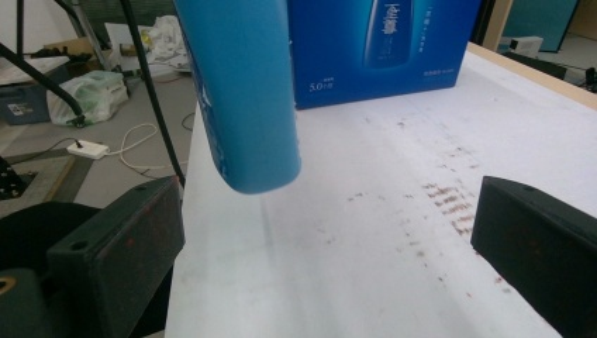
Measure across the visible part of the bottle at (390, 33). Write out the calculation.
True span ≈ 6.3 cm
Endpoints: (367, 32), (411, 34)
Span in the image = √((411 − 367)² + (34 − 32)²) = 44 px
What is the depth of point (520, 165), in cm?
31.6
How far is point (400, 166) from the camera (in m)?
0.330
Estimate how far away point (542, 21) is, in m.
2.332
